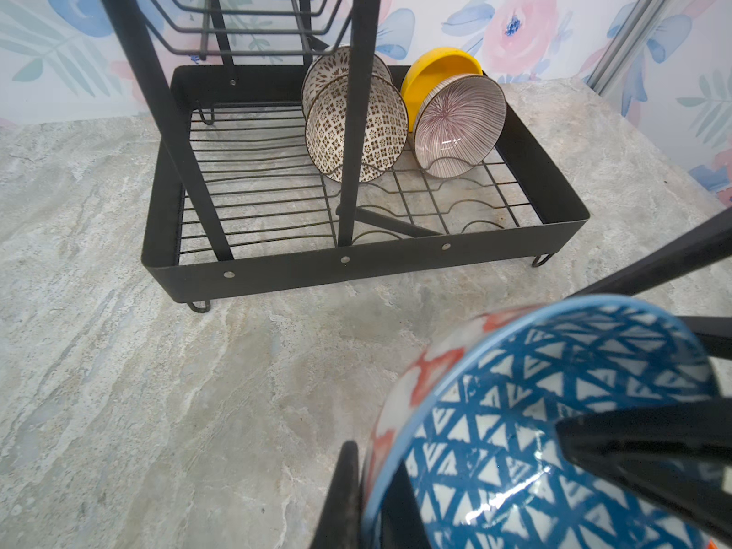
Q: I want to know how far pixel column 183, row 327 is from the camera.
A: 28.2 cm
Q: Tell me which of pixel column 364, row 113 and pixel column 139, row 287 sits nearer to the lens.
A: pixel column 364, row 113
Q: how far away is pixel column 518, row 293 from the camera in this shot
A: 34.2 cm
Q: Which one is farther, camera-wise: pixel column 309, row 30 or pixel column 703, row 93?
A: pixel column 703, row 93
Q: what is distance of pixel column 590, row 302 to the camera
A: 7.7 cm
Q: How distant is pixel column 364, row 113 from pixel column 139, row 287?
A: 26.8 cm
